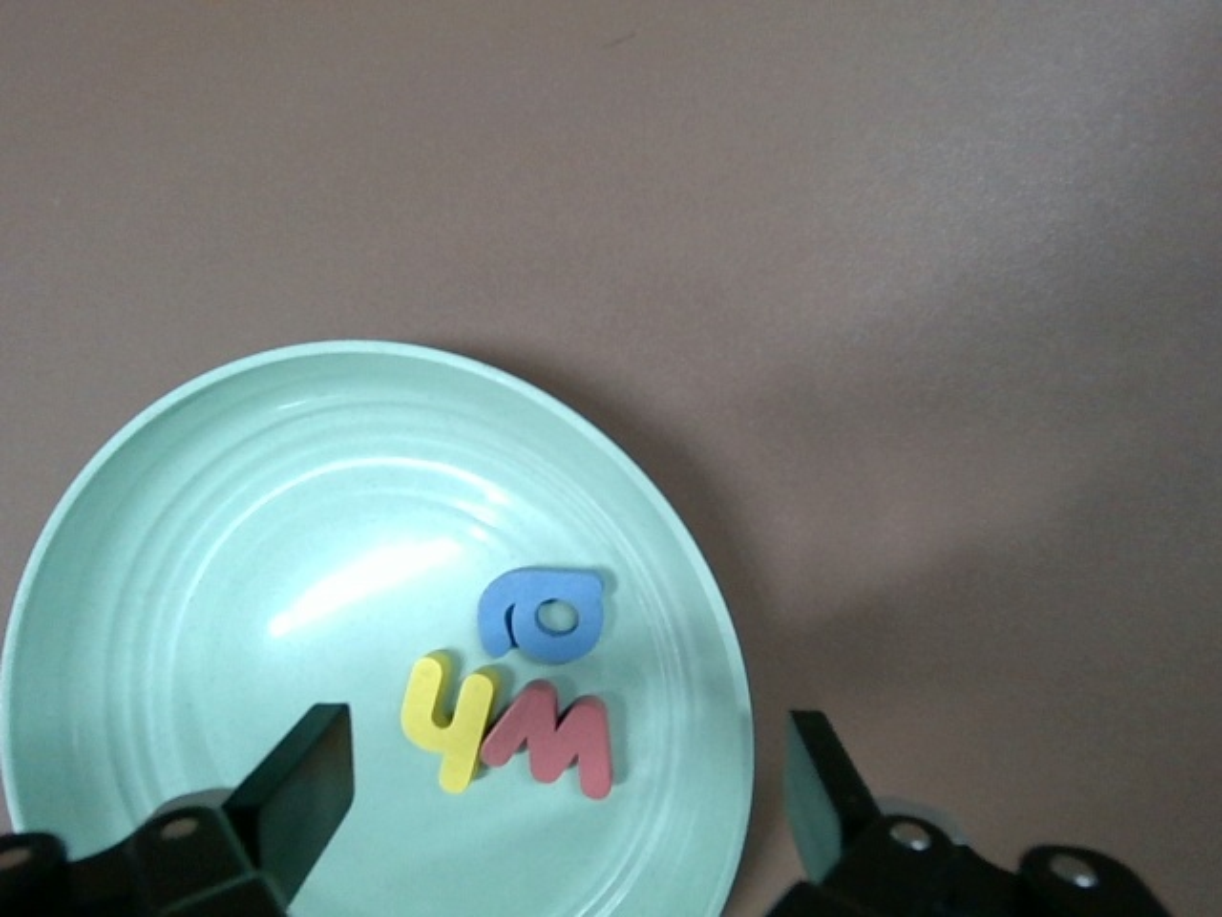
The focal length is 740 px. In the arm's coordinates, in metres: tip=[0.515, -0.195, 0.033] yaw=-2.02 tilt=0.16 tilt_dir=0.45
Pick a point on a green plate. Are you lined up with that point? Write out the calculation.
Green plate: pixel (230, 497)
Spot straight below the gripper: (592, 704)
Offset right in the picture ≈ -0.103 m
Offset up in the picture ≈ 0.056 m
Picture right, in the arm's axes = (cos(yaw), sin(yaw)) = (cos(-2.02), sin(-2.02)) = (-0.434, -0.901)
Picture up, in the arm's axes = (-sin(yaw), cos(yaw)) = (0.901, -0.434)
Move = offset right × picture right + offset up × picture up = -0.103 × (-0.434, -0.901) + 0.056 × (0.901, -0.434) = (0.095, 0.068) m
Target = tip + move = (0.515, -0.195) + (0.095, 0.068) = (0.610, -0.127) m
Length of the move = √(0.095² + 0.068²) = 0.117 m
Lined up (within 0.02 m)? 0.117 ≥ 0.02, so no
